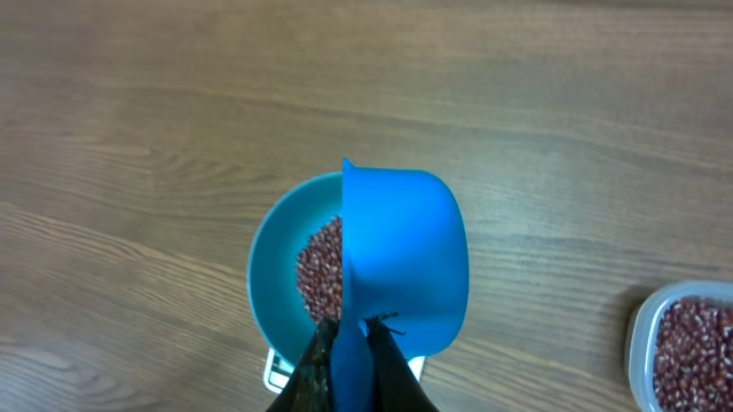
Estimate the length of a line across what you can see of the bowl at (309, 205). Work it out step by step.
Physical size ≈ 13.8 cm
Opposite edges: (270, 344), (305, 181)
Size in the image = √((305 - 270)² + (344 - 181)²) = 167 px
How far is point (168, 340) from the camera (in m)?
0.43
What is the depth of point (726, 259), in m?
0.33
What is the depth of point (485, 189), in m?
0.39
